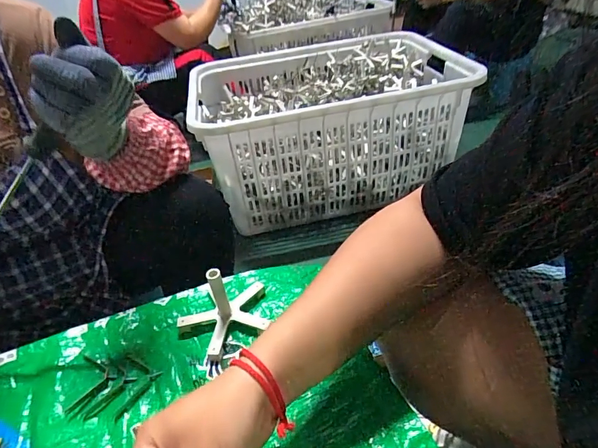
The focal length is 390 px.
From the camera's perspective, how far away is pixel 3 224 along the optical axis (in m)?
0.539

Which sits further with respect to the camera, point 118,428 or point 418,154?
point 418,154

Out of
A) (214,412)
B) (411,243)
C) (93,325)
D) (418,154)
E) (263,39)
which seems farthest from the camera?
(263,39)

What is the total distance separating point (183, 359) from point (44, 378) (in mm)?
152

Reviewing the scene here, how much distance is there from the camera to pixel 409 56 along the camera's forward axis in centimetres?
118.8

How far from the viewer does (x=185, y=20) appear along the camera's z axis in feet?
4.379

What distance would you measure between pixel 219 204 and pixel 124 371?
2.392 feet

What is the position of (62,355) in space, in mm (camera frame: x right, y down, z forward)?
(-269, 150, 447)

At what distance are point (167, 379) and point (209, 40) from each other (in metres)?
1.409

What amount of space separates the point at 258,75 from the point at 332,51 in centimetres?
26.0

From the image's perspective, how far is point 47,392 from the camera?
41.5cm

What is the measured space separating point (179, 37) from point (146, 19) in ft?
0.414

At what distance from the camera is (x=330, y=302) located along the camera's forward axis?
337 mm

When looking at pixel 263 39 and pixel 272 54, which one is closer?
pixel 272 54

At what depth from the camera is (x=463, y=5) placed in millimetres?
1382

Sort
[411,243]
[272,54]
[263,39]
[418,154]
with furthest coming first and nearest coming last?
[263,39]
[272,54]
[418,154]
[411,243]

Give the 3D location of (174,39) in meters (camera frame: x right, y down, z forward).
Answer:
(-0.434, -0.642, 1.370)

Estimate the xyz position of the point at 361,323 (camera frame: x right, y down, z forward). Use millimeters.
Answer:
(55, 87, 344)

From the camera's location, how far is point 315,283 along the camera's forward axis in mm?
351

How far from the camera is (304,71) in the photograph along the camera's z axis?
4.155 ft

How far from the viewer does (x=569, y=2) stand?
1759 mm

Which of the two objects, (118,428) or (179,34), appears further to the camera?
(179,34)

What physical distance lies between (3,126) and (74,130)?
0.749ft
